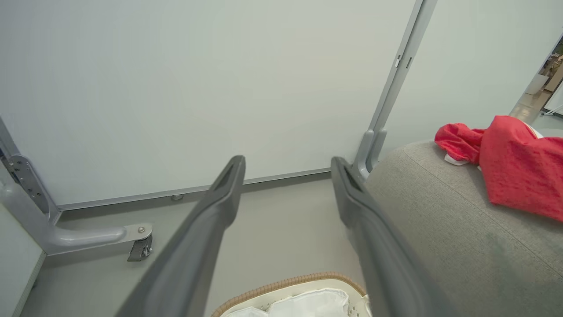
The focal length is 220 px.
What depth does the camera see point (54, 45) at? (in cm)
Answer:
36.1 centimetres
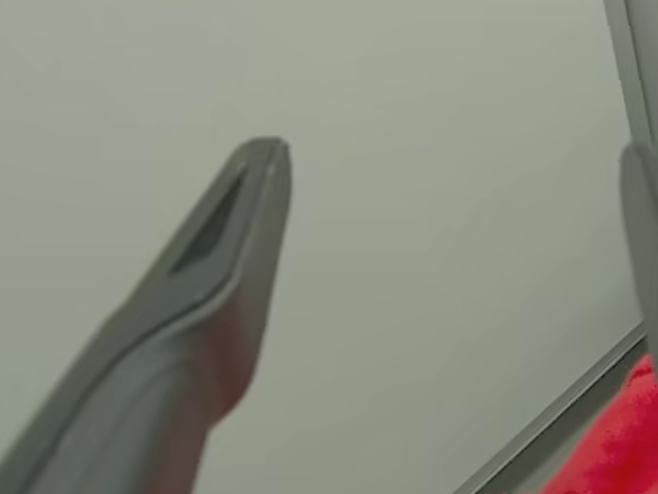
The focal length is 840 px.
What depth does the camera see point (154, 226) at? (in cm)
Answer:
58.2 centimetres
